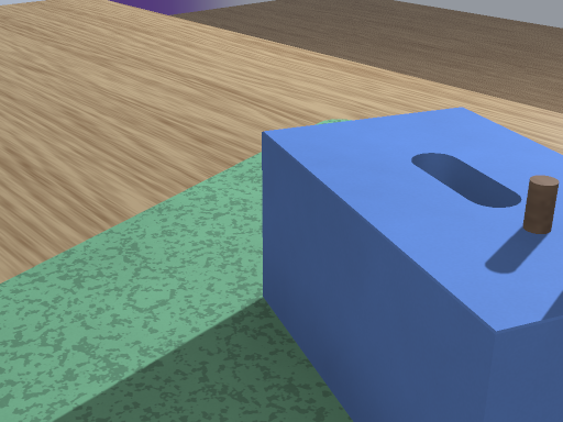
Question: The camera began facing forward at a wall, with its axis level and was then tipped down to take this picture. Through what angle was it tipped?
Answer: approximately 24 degrees

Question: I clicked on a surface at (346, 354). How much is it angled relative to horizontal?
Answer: approximately 90 degrees

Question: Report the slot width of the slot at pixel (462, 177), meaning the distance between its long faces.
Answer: approximately 2 cm

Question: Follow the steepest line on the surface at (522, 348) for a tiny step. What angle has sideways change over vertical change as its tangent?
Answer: approximately 0 degrees

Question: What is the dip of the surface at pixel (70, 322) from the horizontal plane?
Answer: approximately 0 degrees

